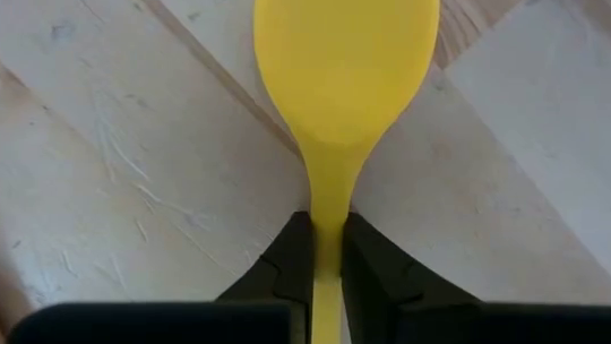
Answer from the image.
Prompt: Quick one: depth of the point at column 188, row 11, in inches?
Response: From the lens, the point at column 188, row 11 is about 3.8 in away.

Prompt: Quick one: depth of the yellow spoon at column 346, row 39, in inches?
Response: From the lens, the yellow spoon at column 346, row 39 is about 3.4 in away.

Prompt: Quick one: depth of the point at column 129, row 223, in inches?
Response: From the lens, the point at column 129, row 223 is about 4.3 in away.

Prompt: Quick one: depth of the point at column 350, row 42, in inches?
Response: From the lens, the point at column 350, row 42 is about 3.4 in away.

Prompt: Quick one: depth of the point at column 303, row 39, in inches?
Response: From the lens, the point at column 303, row 39 is about 3.4 in away.

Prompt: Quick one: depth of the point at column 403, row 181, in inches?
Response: From the lens, the point at column 403, row 181 is about 4.3 in away.

